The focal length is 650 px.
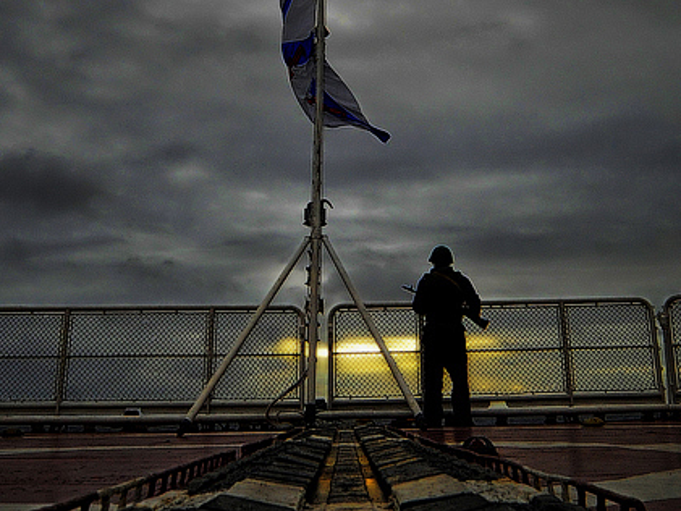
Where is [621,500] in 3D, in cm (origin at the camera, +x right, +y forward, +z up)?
(69, 158, -60)

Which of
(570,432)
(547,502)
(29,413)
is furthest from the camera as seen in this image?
(29,413)

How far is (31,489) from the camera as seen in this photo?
306 centimetres

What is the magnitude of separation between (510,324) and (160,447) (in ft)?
22.2

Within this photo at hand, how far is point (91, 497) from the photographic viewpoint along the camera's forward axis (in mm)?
1645

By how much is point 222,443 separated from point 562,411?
5.94 metres

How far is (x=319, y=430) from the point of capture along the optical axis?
6275 millimetres

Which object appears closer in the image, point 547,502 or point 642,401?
point 547,502

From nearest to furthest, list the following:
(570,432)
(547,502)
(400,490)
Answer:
(547,502)
(400,490)
(570,432)

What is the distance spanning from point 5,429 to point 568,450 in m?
8.61

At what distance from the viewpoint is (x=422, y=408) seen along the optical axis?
9705mm

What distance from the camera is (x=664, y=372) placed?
10.7 meters

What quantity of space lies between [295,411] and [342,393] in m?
1.02

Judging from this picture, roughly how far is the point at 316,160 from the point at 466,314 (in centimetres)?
294

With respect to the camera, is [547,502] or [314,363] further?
[314,363]

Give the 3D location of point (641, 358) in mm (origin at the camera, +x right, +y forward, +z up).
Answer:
(5121, 10954, -1755)

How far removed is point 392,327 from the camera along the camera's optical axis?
11.5 m

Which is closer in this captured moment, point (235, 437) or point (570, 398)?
point (235, 437)

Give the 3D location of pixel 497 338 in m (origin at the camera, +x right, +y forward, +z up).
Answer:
(2.72, 11.17, -1.45)

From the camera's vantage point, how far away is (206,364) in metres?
10.5

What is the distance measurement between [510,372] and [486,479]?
9.32 meters

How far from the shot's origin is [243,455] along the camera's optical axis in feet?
11.4

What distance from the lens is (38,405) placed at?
10252 mm
